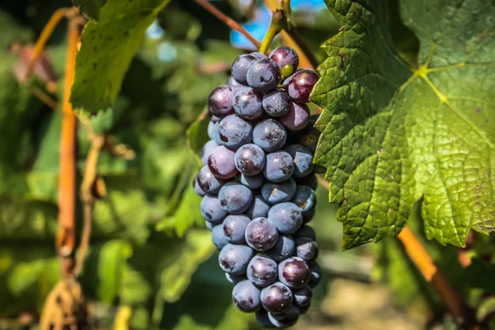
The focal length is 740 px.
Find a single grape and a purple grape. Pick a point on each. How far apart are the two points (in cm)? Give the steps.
Single grape: pixel (235, 258), depth ≈ 28.8 cm
Purple grape: pixel (233, 132), depth ≈ 28.2 cm
Gap across the image ≈ 4.9 cm
Depth gap = 28.8 − 28.2 = 0.6 cm
Distance = √(gap across the image² + depth gap²) = √(4.9² + 0.6²) = 4.9 cm
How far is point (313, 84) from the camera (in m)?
0.28
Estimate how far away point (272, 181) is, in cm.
28.6
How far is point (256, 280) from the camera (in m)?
0.28
